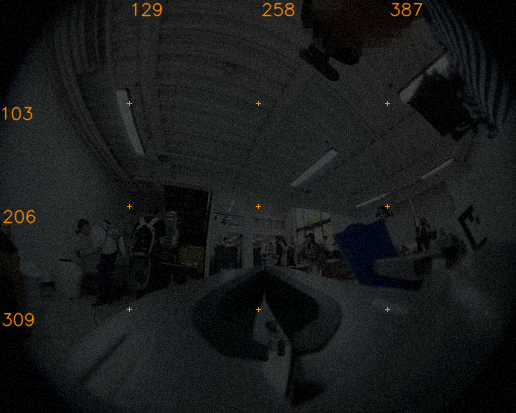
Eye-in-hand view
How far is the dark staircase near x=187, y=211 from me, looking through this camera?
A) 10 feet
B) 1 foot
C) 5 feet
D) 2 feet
A
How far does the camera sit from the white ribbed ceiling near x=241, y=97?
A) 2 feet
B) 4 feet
B
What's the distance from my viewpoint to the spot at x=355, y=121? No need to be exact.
4 feet
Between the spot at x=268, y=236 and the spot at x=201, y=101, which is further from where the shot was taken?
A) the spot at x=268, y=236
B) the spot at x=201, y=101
A
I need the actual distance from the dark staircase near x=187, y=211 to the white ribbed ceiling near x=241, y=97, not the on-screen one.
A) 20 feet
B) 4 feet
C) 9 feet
C
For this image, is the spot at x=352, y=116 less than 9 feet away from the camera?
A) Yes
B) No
A
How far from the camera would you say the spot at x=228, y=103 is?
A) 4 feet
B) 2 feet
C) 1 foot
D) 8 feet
A
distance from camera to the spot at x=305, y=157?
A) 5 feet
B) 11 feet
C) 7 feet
C
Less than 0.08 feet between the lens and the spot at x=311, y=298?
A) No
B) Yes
A
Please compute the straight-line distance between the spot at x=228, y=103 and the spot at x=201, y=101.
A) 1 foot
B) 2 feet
A
